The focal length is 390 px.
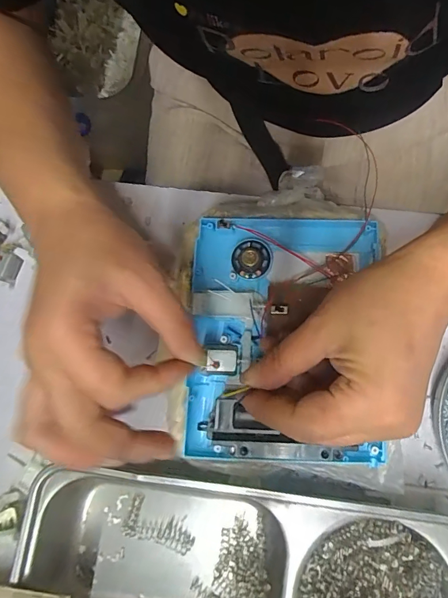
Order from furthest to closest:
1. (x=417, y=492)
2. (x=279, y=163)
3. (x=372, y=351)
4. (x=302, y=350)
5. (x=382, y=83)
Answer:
(x=279, y=163), (x=417, y=492), (x=382, y=83), (x=302, y=350), (x=372, y=351)

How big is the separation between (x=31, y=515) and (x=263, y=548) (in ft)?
0.500

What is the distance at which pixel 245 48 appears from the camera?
0.682 feet

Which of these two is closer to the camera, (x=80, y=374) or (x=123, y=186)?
(x=80, y=374)

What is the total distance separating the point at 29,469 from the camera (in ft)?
1.082

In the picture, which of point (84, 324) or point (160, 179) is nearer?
point (84, 324)

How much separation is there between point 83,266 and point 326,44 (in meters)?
0.171

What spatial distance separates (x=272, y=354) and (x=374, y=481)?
4.88 inches

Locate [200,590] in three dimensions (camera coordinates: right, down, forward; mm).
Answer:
(-12, 195, 299)

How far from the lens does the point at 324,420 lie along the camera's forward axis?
185mm

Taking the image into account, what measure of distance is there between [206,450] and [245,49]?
249 mm

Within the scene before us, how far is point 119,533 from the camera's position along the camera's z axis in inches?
12.37

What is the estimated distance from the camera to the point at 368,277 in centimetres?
20.0

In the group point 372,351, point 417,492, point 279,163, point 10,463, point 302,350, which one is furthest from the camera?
point 279,163

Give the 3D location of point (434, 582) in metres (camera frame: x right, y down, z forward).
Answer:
(0.131, 0.171, 0.248)

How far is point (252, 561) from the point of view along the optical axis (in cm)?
29.1

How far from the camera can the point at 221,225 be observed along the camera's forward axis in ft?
0.929

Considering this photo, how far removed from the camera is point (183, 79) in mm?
385

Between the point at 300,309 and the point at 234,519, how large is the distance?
156 millimetres

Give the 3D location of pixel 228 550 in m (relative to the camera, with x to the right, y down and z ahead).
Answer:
(0.007, 0.170, 0.297)

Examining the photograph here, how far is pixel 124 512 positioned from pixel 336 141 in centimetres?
35.1

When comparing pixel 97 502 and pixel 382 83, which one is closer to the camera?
pixel 382 83

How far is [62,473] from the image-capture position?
291mm
